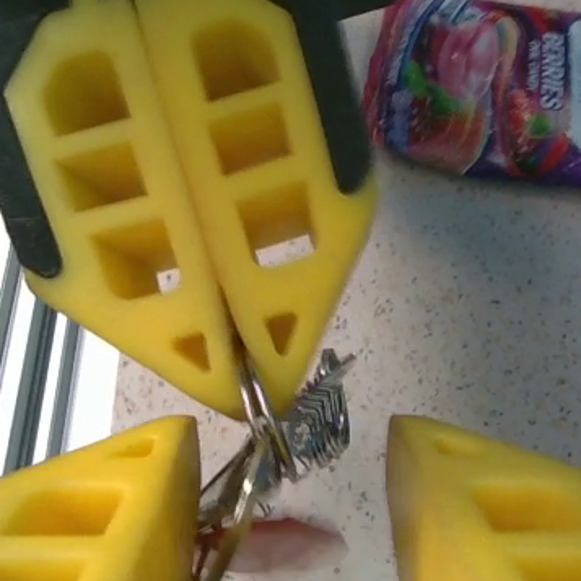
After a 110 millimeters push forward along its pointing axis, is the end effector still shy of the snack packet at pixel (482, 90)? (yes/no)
yes

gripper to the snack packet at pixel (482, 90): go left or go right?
right

